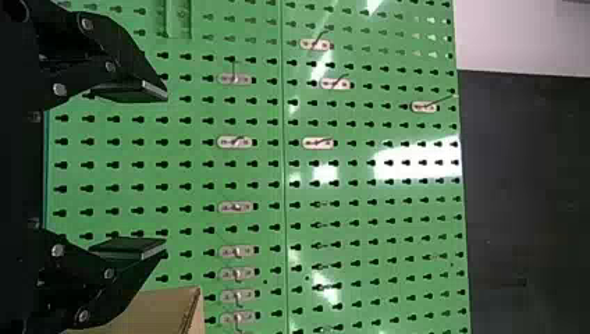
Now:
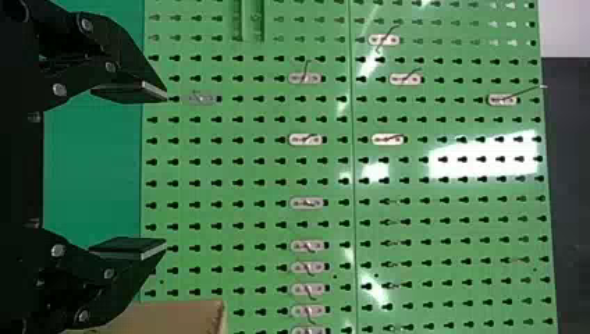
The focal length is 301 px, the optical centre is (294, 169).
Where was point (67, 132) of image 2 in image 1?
out of view
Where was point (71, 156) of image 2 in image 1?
out of view
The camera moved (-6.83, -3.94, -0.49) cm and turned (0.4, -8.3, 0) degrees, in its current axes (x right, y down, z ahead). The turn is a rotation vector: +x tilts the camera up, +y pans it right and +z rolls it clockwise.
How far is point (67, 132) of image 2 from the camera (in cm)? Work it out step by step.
In image 1: out of view, so can't triangulate
Estimated depth: about 75.0 cm
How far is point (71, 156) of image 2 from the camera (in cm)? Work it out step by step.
In image 1: out of view, so can't triangulate
Estimated depth: about 74.7 cm
